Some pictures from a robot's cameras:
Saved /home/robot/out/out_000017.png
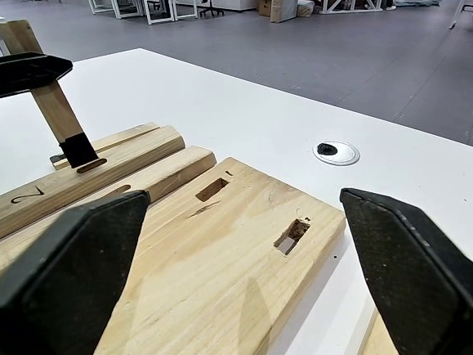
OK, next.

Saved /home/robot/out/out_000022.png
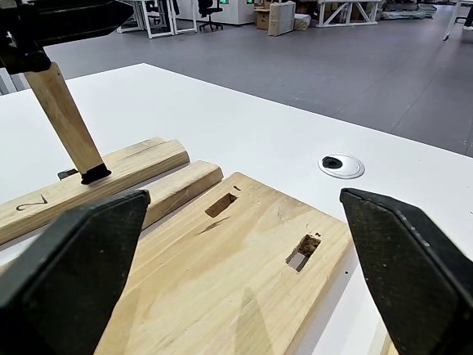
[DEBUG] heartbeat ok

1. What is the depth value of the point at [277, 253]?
19 cm
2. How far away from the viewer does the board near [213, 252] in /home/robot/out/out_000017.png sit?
18 cm
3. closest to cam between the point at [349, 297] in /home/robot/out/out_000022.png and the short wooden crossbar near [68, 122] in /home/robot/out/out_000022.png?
the point at [349, 297] in /home/robot/out/out_000022.png
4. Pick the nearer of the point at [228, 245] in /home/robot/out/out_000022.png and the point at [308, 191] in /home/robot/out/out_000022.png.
the point at [228, 245] in /home/robot/out/out_000022.png
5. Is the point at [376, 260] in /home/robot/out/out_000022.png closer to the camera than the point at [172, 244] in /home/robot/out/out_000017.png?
yes
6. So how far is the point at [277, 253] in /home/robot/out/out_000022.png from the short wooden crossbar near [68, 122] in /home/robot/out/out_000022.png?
23 cm
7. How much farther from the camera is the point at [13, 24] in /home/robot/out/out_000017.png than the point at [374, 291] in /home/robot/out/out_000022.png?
14 cm
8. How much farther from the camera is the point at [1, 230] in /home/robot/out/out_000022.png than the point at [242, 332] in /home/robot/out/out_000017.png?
8 cm
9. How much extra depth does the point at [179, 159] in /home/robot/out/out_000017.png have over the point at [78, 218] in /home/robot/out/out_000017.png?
21 cm
